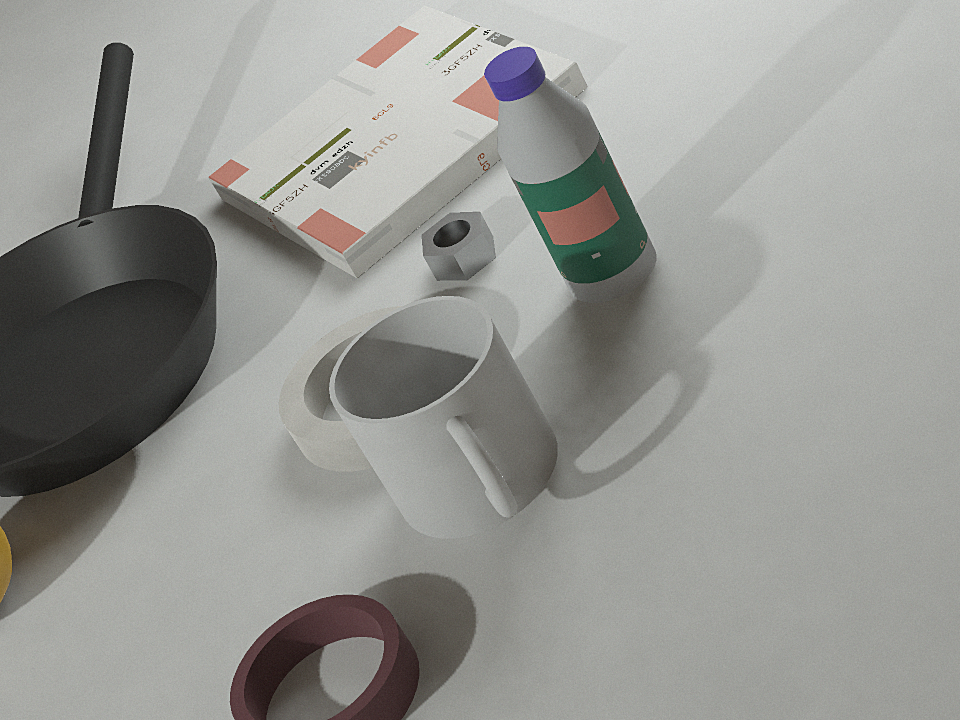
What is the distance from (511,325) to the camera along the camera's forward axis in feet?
4.04

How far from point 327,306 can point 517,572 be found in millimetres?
301

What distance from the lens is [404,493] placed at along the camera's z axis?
3.629 feet

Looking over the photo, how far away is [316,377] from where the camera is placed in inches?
48.78

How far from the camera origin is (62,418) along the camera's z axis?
4.409 feet

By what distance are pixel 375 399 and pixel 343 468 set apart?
0.07m

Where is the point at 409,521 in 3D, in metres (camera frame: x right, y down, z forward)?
(-0.037, 0.085, 1.133)

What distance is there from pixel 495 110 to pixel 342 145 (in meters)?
0.11

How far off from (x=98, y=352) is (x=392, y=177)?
0.22 m

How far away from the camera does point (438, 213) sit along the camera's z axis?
4.417 ft

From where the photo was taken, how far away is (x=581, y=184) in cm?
116.2

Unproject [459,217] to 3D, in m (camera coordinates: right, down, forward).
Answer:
(-0.012, -0.085, 1.295)

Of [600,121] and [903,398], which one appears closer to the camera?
[903,398]

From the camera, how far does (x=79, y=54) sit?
1.73 meters

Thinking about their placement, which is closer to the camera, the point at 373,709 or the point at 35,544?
the point at 373,709

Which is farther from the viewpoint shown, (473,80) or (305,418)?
(473,80)

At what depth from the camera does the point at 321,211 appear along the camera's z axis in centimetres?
136.3

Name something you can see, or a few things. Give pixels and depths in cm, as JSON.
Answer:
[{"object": "nut", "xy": [458, 246], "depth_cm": 127.3}, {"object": "mug", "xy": [455, 438], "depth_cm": 105.6}]
